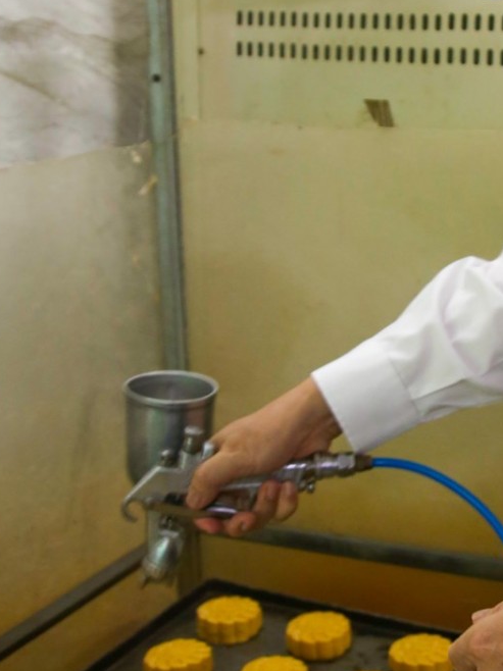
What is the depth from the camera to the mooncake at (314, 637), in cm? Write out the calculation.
Edge pixels: (284, 637), (353, 637)
Actual span parallel to the image plane ≈ 8.1 cm
Apparent span = 353 − 284 = 69 px
Focal length ≈ 1230 px
Distance = focal length × actual span ÷ apparent span = 1230 × 8.1 ÷ 69 = 144.4 cm
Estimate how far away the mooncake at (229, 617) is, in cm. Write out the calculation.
Edge pixels: (195, 620), (263, 620)
Actual span parallel to the image plane ≈ 8.2 cm
Apparent span = 263 − 195 = 68 px
Distance = focal length × actual span ÷ apparent span = 1230 × 8.2 ÷ 68 = 148.3 cm
